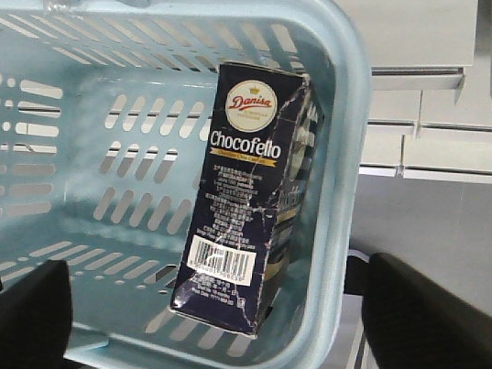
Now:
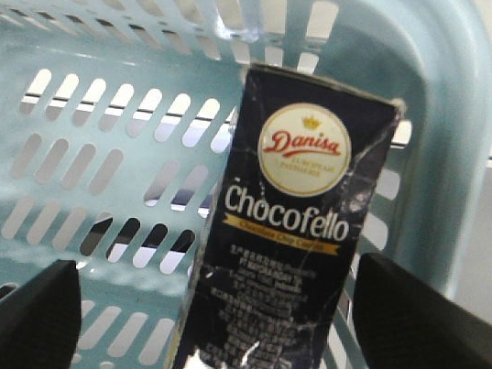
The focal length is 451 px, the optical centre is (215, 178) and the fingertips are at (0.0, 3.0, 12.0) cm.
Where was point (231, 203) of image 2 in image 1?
[213, 141]
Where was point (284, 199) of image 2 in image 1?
[240, 134]
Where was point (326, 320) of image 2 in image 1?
[272, 207]
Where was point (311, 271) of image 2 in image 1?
[259, 176]
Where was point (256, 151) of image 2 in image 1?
[224, 109]
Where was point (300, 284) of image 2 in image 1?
[252, 183]
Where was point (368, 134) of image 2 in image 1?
[287, 94]
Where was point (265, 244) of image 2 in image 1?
[231, 161]
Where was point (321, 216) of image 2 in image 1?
[261, 142]
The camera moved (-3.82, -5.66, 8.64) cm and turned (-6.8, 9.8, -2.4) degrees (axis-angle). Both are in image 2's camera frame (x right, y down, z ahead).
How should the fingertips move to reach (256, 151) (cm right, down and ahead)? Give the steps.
Match in image 1: (224, 109)
Lens distortion: small
With the camera's turn undone = (224, 109) rotated by (6.8, -9.8, 2.4) degrees = (150, 51)
Disparity in x = 150 − 256 = -106 px
Pixels from centre = 150 − 215 = -65 px
Depth = (focal length × move right − pixels from centre × move ahead) ÷ disparity = (451 × (-3.82) − (-65) × 8.64) ÷ (-106) = (-1722.82 − (-561.6)) ÷ (-106) = -1161.22 ÷ (-106) = 11.0 cm
Right of the camera = (x − centre x) × depth ÷ focal length = (256 − 215) × 11.0 ÷ 451 = 1.0 cm
Down from the camera = (y − centre y) × depth ÷ focal length = (151 − 178) × 11.0 ÷ 451 = -0.7 cm
Offset = (right, down, depth) − fingertips = (1.0, -0.7, 11.0) − (0.0, 3.0, 12.0) = (1.0, -3.7, -1.0) cm
Between the fingers? no
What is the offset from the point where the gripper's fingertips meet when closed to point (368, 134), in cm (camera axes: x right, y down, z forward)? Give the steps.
Match in image 1: (287, 94)
Lens distortion: small
With the camera's turn undone = (287, 94) rotated by (6.8, -9.8, 2.4) degrees = (215, 40)
Disparity in x = 215 − 368 = -153 px
Pixels from centre = 215 − 215 = 0 px
Depth = (focal length × move right − pixels from centre × move ahead) ÷ disparity = (451 × (-3.82) − 0 × 8.64) ÷ (-153) = (-1722.82 − 0) ÷ (-153) = -1722.82 ÷ (-153) = 11.3 cm
Right of the camera = (x − centre x) × depth ÷ focal length = (368 − 215) × 11.3 ÷ 451 = 3.8 cm
Down from the camera = (y − centre y) × depth ÷ focal length = (134 − 178) × 11.3 ÷ 451 = -1.1 cm
Offset = (right, down, depth) − fingertips = (3.8, -1.1, 11.3) − (0.0, 3.0, 12.0) = (3.8, -4.1, -0.7) cm
Between the fingers? no
